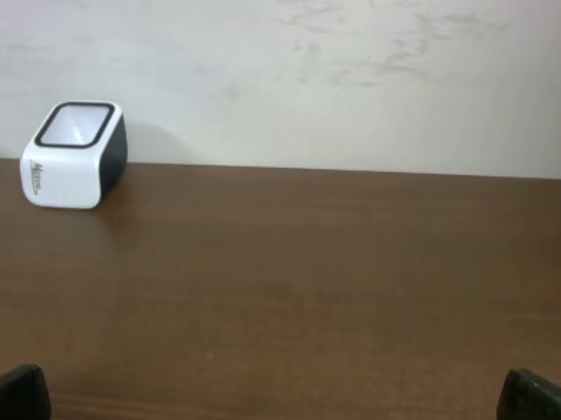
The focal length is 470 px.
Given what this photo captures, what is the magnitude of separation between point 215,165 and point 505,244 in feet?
1.202

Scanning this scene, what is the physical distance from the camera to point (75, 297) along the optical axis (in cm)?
38.2

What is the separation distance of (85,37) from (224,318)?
16.08 inches

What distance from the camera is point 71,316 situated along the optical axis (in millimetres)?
362

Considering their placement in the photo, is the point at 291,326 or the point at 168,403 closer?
the point at 168,403

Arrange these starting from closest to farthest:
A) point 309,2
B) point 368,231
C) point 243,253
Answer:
point 243,253
point 368,231
point 309,2

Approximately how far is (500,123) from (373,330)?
371 millimetres

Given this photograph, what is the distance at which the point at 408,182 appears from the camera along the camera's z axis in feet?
1.966

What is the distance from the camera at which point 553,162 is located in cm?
61.3

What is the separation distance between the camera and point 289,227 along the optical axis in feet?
1.614

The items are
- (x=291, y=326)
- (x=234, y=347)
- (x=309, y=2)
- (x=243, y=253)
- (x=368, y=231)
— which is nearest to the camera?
(x=234, y=347)

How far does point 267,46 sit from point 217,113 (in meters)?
0.106

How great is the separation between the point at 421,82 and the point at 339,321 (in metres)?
0.344

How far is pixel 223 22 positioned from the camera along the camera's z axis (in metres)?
0.552

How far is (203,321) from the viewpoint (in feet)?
1.186

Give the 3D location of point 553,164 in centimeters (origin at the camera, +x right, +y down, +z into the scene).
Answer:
(35.6, -6.0, 61.3)

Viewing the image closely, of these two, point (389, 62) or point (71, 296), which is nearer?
point (71, 296)

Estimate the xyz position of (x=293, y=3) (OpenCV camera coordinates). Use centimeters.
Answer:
(1.5, -23.8, 54.0)

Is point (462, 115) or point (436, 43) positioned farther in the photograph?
point (462, 115)

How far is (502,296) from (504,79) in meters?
0.296

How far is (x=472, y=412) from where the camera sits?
294 mm

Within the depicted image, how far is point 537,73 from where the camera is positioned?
1.846 feet

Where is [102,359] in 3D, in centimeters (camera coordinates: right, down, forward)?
(-12.6, 10.6, 32.4)
